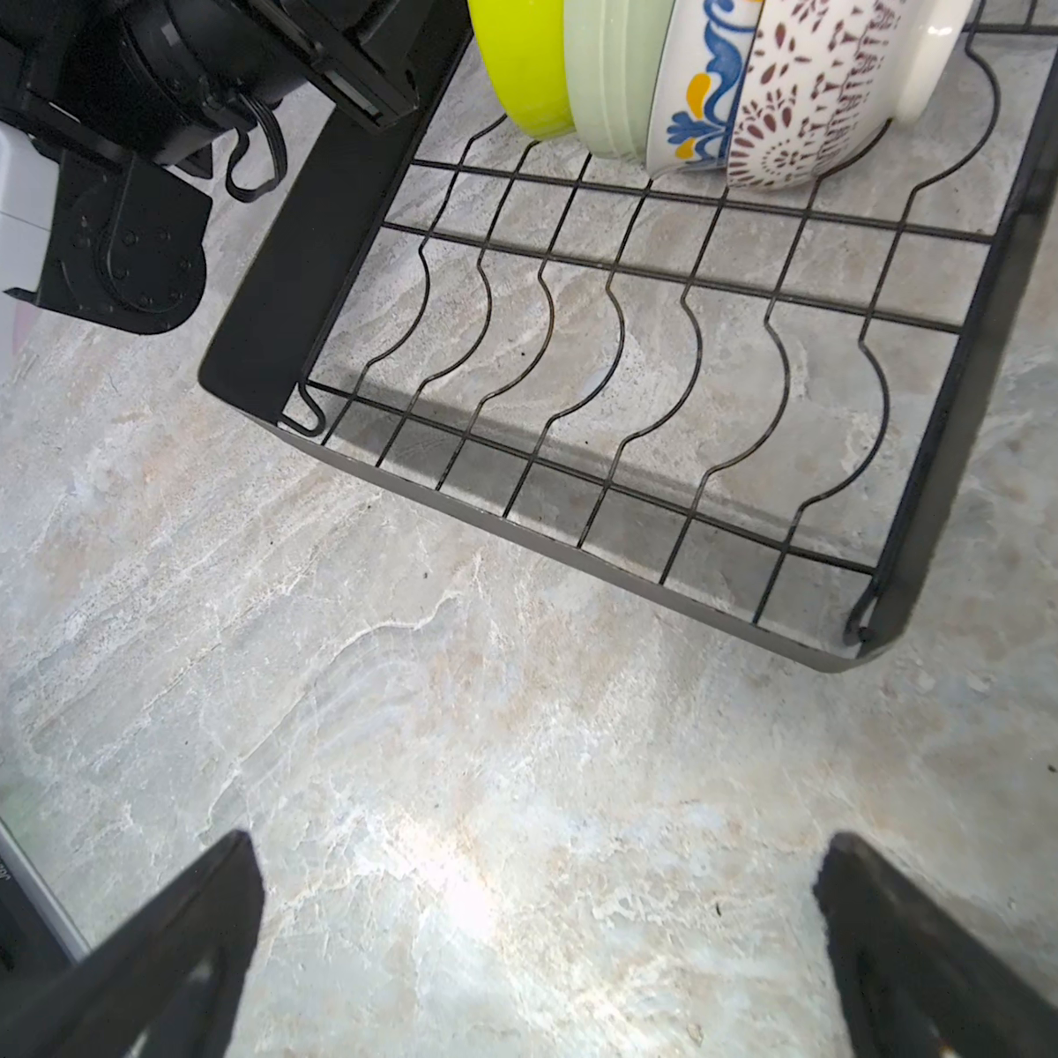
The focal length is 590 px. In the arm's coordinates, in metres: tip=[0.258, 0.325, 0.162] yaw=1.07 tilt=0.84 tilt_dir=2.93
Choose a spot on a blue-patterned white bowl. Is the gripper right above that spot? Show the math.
Blue-patterned white bowl: pixel (698, 118)
Spot straight below the gripper: (667, 799)
Error right in the picture ≈ 0.035 m
Error up in the picture ≈ 0.214 m
Picture right, in the arm's axes = (cos(yaw), sin(yaw)) = (cos(1.07), sin(1.07)) = (0.480, 0.877)
Picture up, in the arm's axes = (-sin(yaw), cos(yaw)) = (-0.877, 0.480)
Move = error right × picture right + error up × picture up = 0.035 × (0.480, 0.877) + 0.214 × (-0.877, 0.480) = (-0.171, 0.133) m
Goal = tip + move = (0.258, 0.325) + (-0.171, 0.133) = (0.087, 0.458) m
Length of the move = √((-0.171)² + 0.133²) = 0.217 m
Lined up (within 0.02 m)? 0.217 ≥ 0.02, so no
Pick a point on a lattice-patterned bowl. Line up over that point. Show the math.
Lattice-patterned bowl: pixel (808, 100)
Spot straight below the gripper: (667, 799)
Error right in the picture ≈ 0.072 m
Error up in the picture ≈ 0.213 m
Picture right, in the arm's axes = (cos(yaw), sin(yaw)) = (cos(1.07), sin(1.07)) = (0.480, 0.877)
Picture up, in the arm's axes = (-sin(yaw), cos(yaw)) = (-0.877, 0.480)
Move = error right × picture right + error up × picture up = 0.072 × (0.480, 0.877) + 0.213 × (-0.877, 0.480) = (-0.152, 0.165) m
Goal = tip + move = (0.258, 0.325) + (-0.152, 0.165) = (0.106, 0.490) m
Length of the move = √((-0.152)² + 0.165²) = 0.224 m
Lined up before the move (within 0.02 m)? 0.224 ≥ 0.02, so no
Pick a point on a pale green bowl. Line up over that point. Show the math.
Pale green bowl: pixel (607, 82)
Spot straight below the gripper: (667, 799)
Error right in the picture ≈ 0.005 m, ignoring height (the point only appears left of the landing spot because of the viewpoint)
Error up in the picture ≈ 0.228 m
Picture right, in the arm's axes = (cos(yaw), sin(yaw)) = (cos(1.07), sin(1.07)) = (0.480, 0.877)
Picture up, in the arm's axes = (-sin(yaw), cos(yaw)) = (-0.877, 0.480)
Move = error right × picture right + error up × picture up = 0.005 × (0.480, 0.877) + 0.228 × (-0.877, 0.480) = (-0.198, 0.114) m
Goal = tip + move = (0.258, 0.325) + (-0.198, 0.114) = (0.060, 0.439) m
Length of the move = √((-0.198)² + 0.114²) = 0.228 m
Lined up before the move (within 0.02 m)? 0.228 ≥ 0.02, so no
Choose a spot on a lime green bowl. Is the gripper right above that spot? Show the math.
Lime green bowl: pixel (526, 63)
Spot straight below the gripper: (667, 799)
Error right in the picture ≈ -0.023 m
Error up in the picture ≈ 0.243 m
Picture right, in the arm's axes = (cos(yaw), sin(yaw)) = (cos(1.07), sin(1.07)) = (0.480, 0.877)
Picture up, in the arm's axes = (-sin(yaw), cos(yaw)) = (-0.877, 0.480)
Move = error right × picture right + error up × picture up = -0.023 × (0.480, 0.877) + 0.243 × (-0.877, 0.480) = (-0.224, 0.096) m
Goal = tip + move = (0.258, 0.325) + (-0.224, 0.096) = (0.034, 0.421) m
Length of the move = √((-0.224)² + 0.096²) = 0.244 m
Lined up (within 0.02 m)? 0.244 ≥ 0.02, so no
